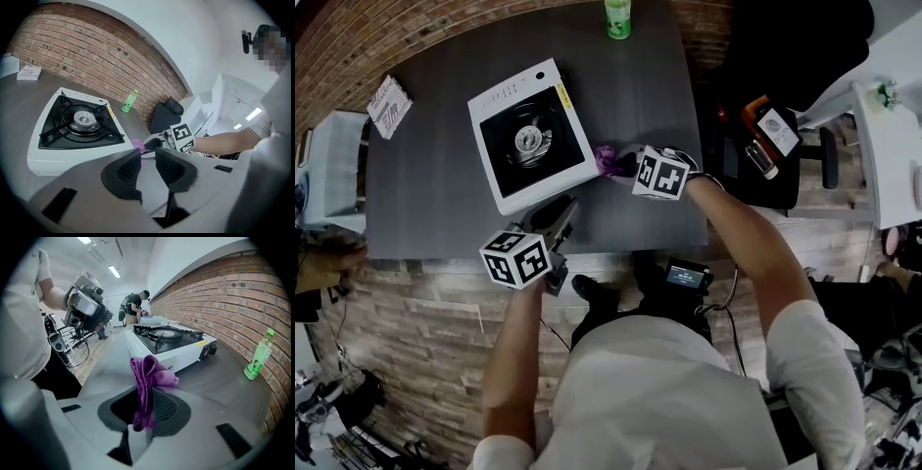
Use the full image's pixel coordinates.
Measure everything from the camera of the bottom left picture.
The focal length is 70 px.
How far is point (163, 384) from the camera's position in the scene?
10.2 centimetres

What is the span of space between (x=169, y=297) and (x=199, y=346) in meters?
1.576

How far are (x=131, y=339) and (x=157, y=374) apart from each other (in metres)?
0.152

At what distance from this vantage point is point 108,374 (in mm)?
195

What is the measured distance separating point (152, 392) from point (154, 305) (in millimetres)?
3181

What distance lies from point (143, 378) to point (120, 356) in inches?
8.17

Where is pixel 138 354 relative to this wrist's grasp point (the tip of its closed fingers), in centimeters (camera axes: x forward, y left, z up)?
(4.4, 0.5, 4.7)

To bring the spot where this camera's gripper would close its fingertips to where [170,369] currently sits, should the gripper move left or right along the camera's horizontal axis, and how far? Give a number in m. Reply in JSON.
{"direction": "right", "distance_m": 0.065}

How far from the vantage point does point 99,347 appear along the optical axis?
2.071 metres

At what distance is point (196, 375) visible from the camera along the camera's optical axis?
175 millimetres

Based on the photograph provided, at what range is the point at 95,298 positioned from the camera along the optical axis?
5.24 inches

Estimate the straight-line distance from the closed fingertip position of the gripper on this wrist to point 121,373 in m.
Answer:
0.115

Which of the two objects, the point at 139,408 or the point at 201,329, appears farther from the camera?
the point at 201,329

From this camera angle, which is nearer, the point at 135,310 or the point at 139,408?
the point at 139,408

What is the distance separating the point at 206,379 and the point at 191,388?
67mm

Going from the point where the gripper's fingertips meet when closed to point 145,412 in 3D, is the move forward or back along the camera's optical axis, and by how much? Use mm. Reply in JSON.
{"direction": "back", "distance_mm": 22}

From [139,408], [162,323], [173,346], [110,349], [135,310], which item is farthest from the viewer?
[135,310]

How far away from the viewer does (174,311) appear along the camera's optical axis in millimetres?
1085

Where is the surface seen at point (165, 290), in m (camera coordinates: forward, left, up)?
(1.261, -0.504, 1.463)

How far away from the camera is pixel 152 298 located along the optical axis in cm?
237.2

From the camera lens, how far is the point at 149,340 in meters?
0.202

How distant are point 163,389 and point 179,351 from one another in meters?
0.094

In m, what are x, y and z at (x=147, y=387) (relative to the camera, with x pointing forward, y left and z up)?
(0.092, -0.004, -0.050)

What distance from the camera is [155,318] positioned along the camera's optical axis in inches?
58.04

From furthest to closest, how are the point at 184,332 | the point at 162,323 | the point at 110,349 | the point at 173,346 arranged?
1. the point at 162,323
2. the point at 110,349
3. the point at 184,332
4. the point at 173,346

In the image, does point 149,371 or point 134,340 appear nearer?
point 149,371

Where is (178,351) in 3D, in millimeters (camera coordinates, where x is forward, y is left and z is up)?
(146, -76, 3)
